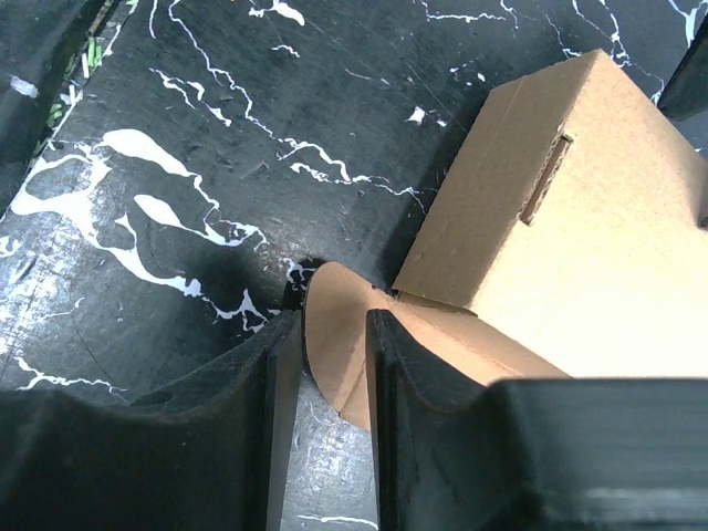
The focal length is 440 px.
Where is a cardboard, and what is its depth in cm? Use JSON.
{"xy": [561, 235], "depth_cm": 12.8}
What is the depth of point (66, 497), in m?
0.034
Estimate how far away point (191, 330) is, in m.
0.145
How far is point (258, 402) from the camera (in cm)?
8.6
